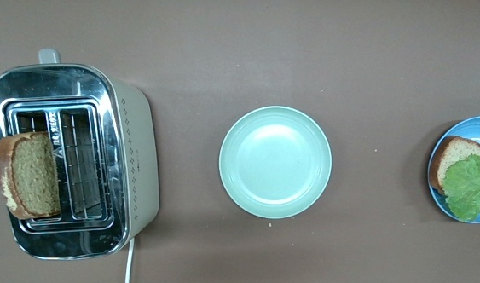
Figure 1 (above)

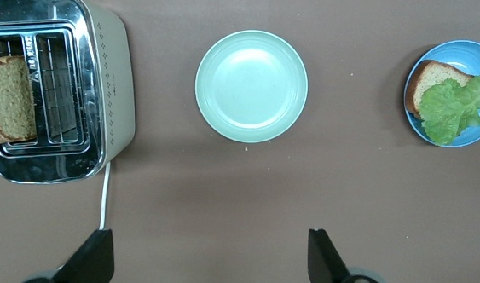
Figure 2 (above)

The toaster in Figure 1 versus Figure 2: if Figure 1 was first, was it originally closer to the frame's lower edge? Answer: yes
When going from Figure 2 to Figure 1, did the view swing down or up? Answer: up
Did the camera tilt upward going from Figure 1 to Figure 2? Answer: no
